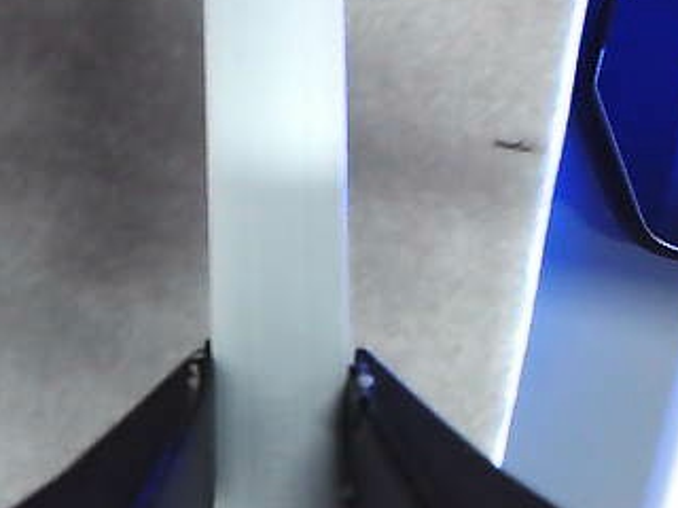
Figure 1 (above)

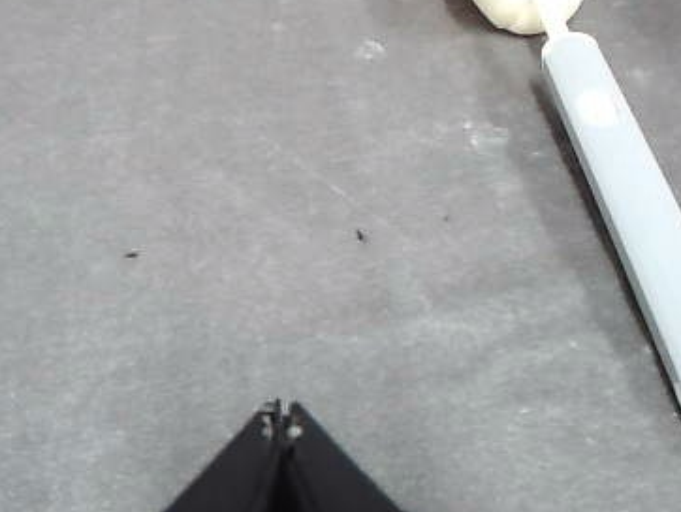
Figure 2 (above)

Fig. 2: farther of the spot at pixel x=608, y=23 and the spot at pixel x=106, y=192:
spot at pixel x=608, y=23
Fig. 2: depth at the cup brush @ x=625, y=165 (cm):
26.0
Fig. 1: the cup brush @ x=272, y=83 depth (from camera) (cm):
11.5
